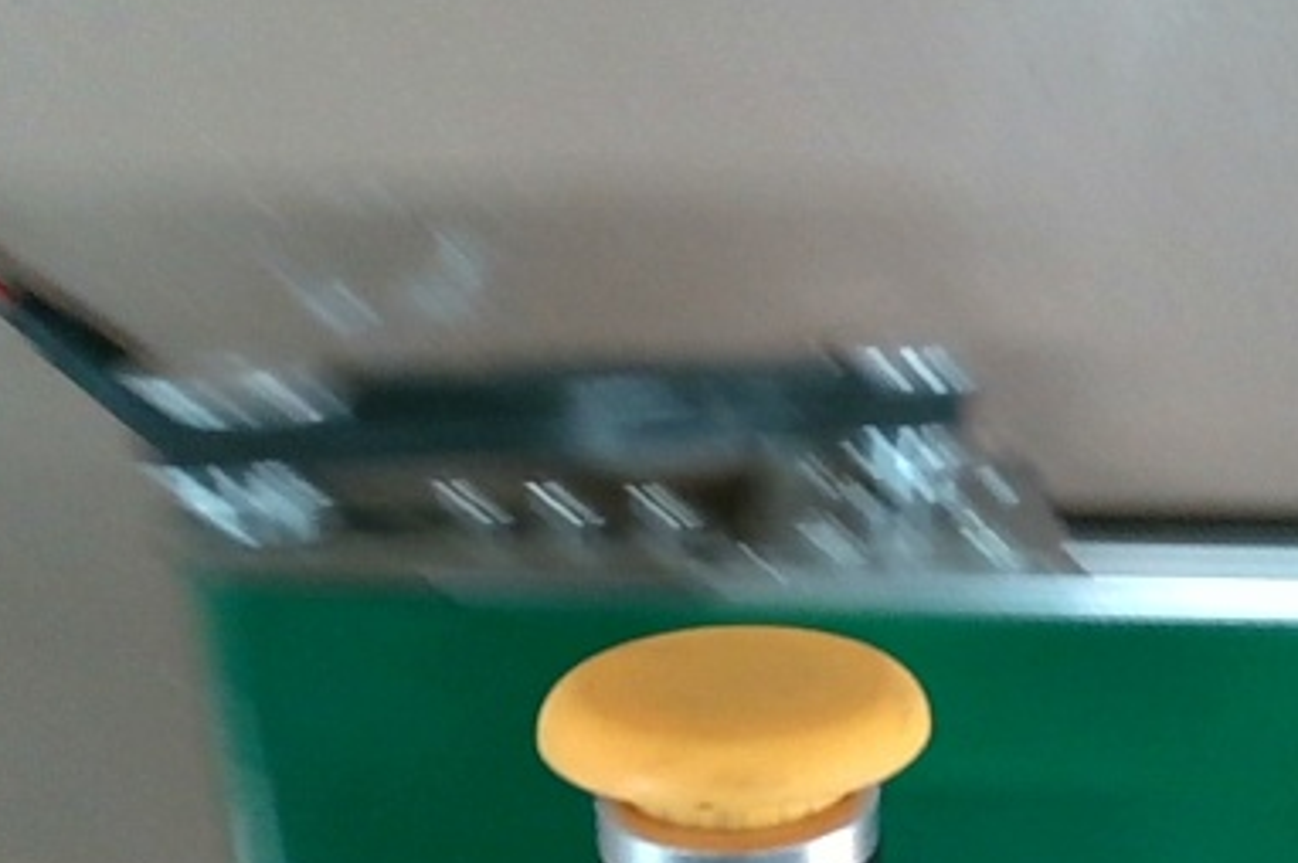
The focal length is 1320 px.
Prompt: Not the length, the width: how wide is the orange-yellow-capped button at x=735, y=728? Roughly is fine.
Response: ~4 centimeters

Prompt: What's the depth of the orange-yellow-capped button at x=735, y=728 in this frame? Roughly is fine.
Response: ~12 centimeters

